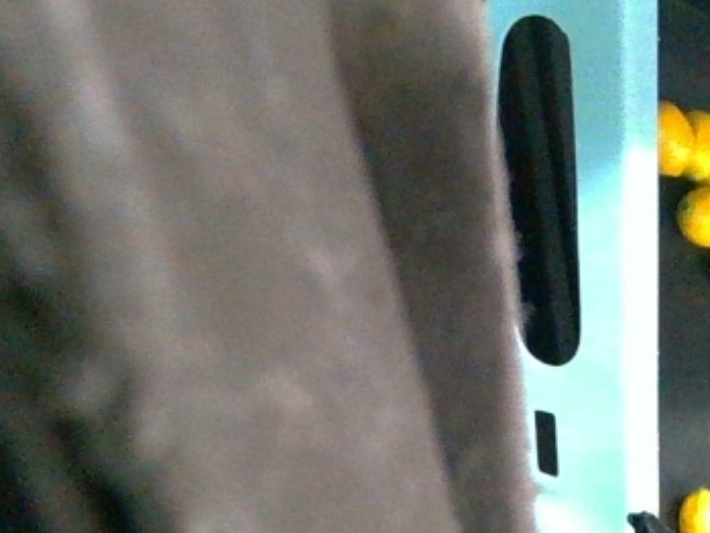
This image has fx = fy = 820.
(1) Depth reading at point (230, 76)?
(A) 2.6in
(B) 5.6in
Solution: (A)
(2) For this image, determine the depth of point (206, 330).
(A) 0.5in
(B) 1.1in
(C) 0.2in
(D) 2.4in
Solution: (D)
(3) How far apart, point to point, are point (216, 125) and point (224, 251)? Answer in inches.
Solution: 0.4in.
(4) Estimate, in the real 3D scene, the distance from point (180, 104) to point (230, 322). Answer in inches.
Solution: 0.6in.
